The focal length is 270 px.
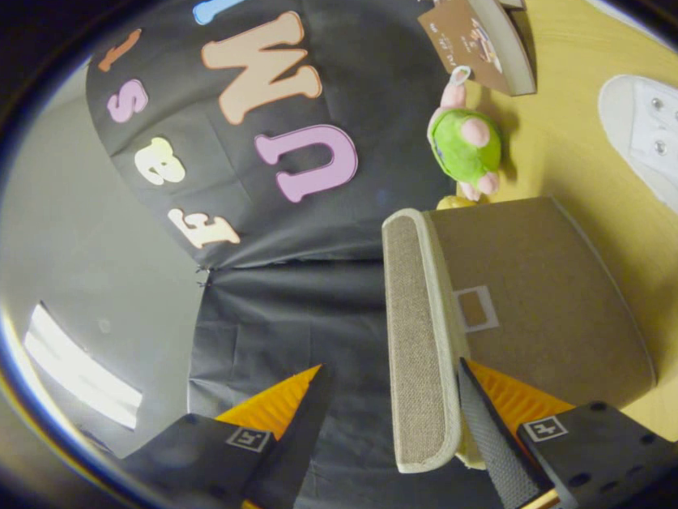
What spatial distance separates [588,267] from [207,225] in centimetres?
133.0

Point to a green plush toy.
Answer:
[467,144]

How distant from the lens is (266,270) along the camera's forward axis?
1297mm

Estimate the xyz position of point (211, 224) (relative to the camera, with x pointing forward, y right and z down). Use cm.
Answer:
(115.4, -60.9, -16.1)

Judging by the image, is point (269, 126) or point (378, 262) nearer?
point (269, 126)

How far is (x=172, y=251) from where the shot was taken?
1.36 meters

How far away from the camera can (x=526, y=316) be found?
0.492 feet

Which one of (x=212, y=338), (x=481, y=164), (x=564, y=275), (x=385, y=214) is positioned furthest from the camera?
(x=212, y=338)

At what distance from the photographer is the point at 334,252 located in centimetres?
120.0

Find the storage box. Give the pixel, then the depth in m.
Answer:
(548, 302), 0.150 m

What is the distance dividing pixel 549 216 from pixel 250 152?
88.4 cm

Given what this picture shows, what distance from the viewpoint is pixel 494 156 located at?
0.31 m

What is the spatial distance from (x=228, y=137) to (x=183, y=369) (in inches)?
55.39

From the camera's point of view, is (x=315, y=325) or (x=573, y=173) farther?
(x=315, y=325)

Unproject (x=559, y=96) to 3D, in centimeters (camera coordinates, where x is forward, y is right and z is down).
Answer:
(15.0, 20.8, -19.4)

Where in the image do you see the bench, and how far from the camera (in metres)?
(581,132), 0.146 metres

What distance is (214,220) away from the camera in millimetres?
1133

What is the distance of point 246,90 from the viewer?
61.7 cm

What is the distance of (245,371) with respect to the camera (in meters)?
1.01

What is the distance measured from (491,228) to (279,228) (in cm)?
100.7
